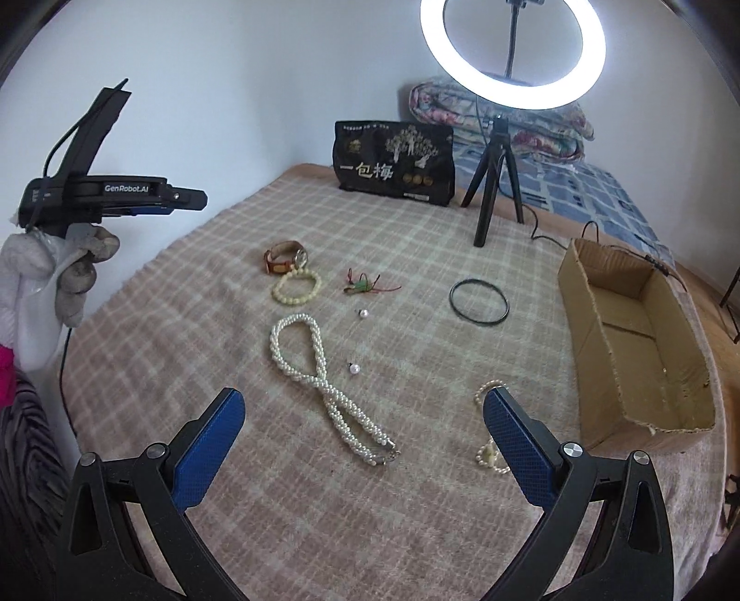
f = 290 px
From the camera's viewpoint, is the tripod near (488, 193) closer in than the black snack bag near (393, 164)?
Yes.
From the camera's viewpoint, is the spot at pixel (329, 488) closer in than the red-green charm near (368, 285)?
Yes.
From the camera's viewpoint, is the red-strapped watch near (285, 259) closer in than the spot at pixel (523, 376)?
No.
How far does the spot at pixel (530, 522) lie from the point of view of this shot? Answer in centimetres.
13.4 centimetres.
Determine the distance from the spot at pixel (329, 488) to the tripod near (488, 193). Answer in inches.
16.0 inches.
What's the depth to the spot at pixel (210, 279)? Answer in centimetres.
35.4 centimetres.
